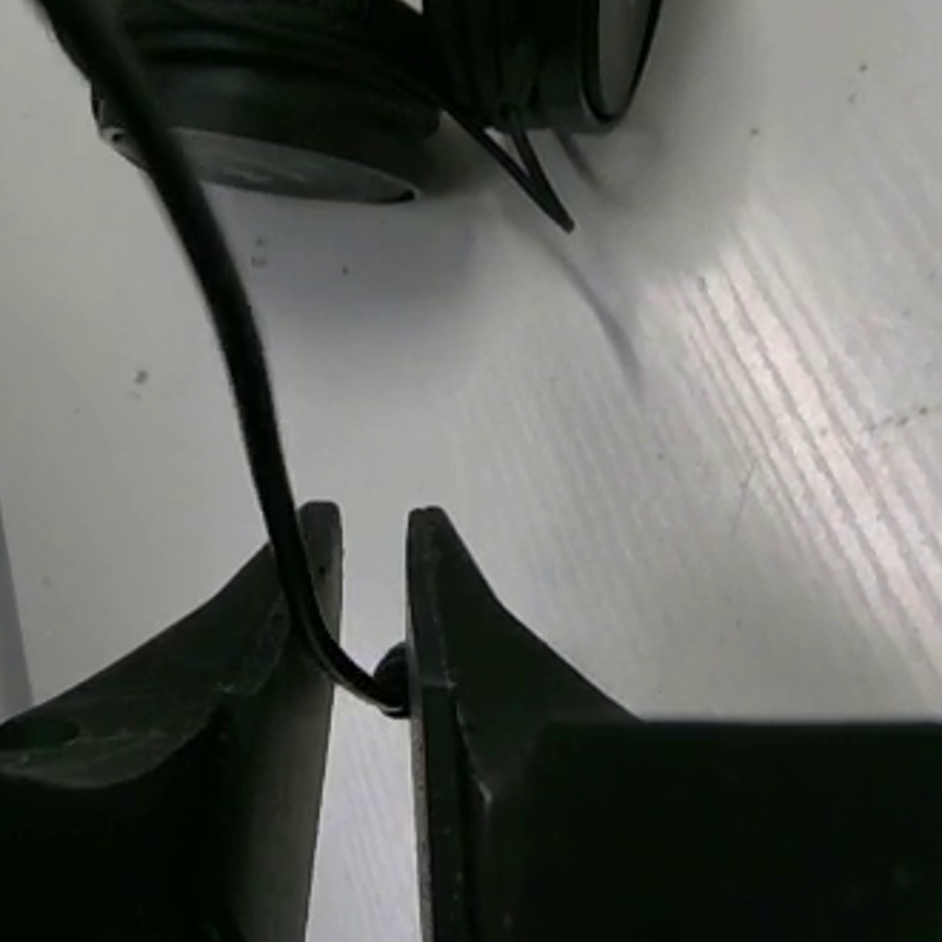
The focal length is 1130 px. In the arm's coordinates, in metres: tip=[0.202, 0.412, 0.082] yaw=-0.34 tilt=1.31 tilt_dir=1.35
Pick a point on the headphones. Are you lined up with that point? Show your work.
Headphones: pixel (304, 84)
Spot straight below the gripper: (523, 626)
Gap right in the image ≈ -0.019 m
Gap up in the image ≈ 0.086 m
Image right, in the arm's axes = (cos(yaw), sin(yaw)) = (cos(-0.34), sin(-0.34)) = (0.943, -0.333)
Image up, in the arm's axes = (-sin(yaw), cos(yaw)) = (0.333, 0.943)
Move = gap right × image right + gap up × image up = -0.019 × (0.943, -0.333) + 0.086 × (0.333, 0.943) = (0.011, 0.087) m
New position = tip + move = (0.202, 0.412) + (0.011, 0.087) = (0.213, 0.499) m
Length of the move = √(0.011² + 0.087²) = 0.088 m
Lined up (within 0.02 m)? 0.088 ≥ 0.02, so no
